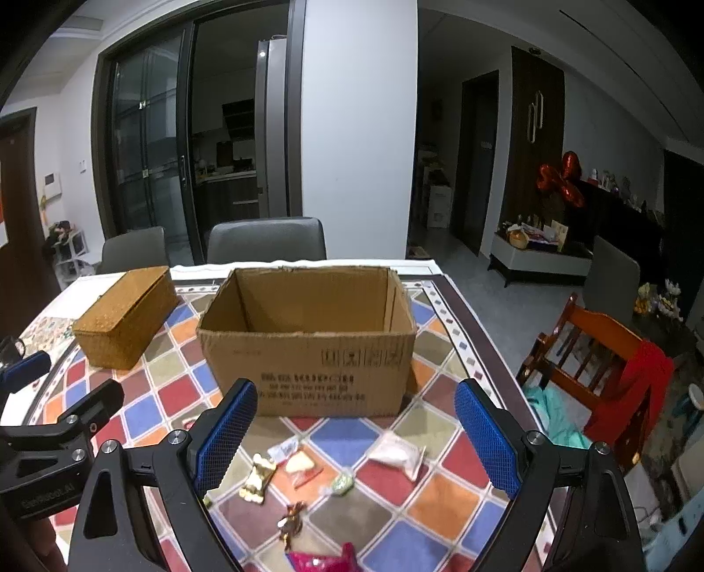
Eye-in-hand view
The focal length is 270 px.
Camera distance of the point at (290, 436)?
It's roughly 310 mm from the lens.
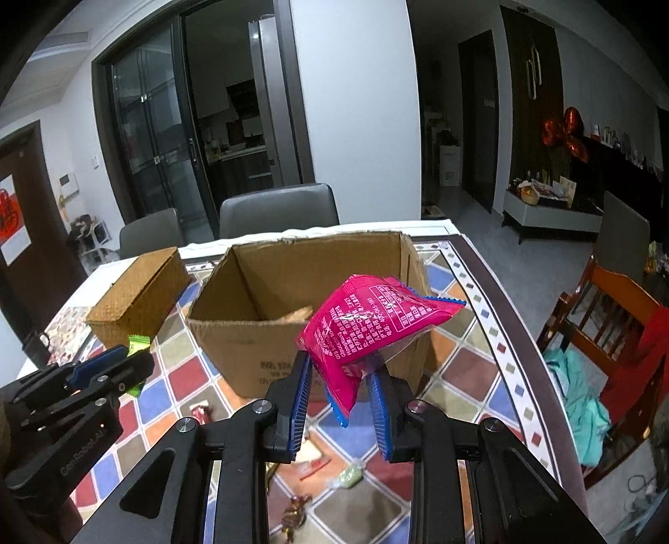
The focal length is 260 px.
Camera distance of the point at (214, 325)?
It's roughly 212 mm from the lens.
